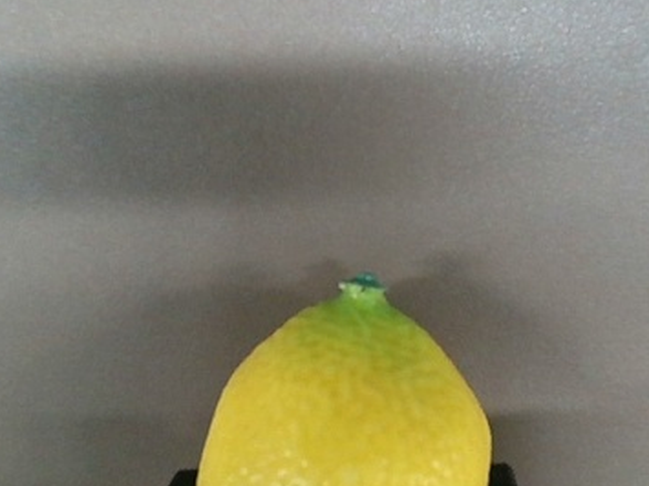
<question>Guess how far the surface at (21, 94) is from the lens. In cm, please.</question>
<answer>16.1 centimetres.</answer>
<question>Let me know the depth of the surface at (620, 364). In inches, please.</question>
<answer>About 6.3 inches.</answer>
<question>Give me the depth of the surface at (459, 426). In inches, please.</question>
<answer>About 5.0 inches.</answer>
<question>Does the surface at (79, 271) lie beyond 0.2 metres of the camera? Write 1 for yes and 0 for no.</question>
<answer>0</answer>
